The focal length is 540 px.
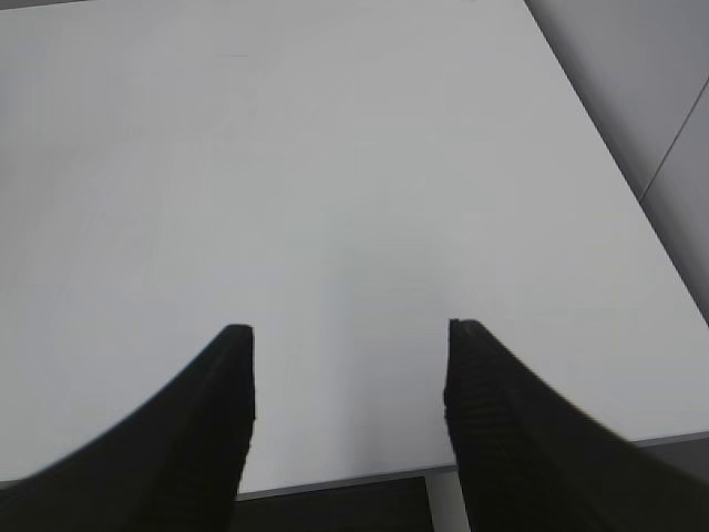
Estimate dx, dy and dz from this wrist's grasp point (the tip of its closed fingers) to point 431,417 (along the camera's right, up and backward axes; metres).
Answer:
(0.048, -0.083, -0.224)

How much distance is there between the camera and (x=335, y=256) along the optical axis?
0.418m

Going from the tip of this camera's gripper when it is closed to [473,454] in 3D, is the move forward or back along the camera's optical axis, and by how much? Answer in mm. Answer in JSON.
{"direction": "back", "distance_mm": 20}

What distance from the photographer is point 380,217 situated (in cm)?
43.8

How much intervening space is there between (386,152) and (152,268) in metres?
0.217

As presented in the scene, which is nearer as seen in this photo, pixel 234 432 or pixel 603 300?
pixel 234 432

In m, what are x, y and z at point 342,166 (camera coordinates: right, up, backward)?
(-0.012, 0.069, -0.470)

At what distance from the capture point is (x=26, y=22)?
0.610 metres

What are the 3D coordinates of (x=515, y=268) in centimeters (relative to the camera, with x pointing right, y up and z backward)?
(11.8, -1.7, -40.5)

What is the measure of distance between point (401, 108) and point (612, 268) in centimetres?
23.3

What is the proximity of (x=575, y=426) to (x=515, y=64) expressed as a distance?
1.708 feet

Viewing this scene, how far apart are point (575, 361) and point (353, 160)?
240 millimetres

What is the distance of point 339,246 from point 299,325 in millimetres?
72

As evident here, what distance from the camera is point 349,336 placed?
379mm

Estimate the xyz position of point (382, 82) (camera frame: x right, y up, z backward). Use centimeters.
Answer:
(2.5, 16.0, -53.2)

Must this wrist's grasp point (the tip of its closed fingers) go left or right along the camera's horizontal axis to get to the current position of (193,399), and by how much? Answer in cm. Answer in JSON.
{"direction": "left", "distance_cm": 2.5}

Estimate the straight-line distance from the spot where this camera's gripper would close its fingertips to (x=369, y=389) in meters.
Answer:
0.246

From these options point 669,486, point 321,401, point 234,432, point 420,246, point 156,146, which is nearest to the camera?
point 669,486

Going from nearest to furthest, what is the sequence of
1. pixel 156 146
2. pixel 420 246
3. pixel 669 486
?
pixel 669 486
pixel 420 246
pixel 156 146

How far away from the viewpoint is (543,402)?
84 mm

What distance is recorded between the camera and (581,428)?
3.06 inches

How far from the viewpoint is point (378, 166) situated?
469 mm

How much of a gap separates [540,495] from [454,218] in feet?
1.228

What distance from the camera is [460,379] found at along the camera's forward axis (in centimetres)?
10.7

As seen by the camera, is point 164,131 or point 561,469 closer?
point 561,469

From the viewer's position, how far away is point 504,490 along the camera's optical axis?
0.272 feet
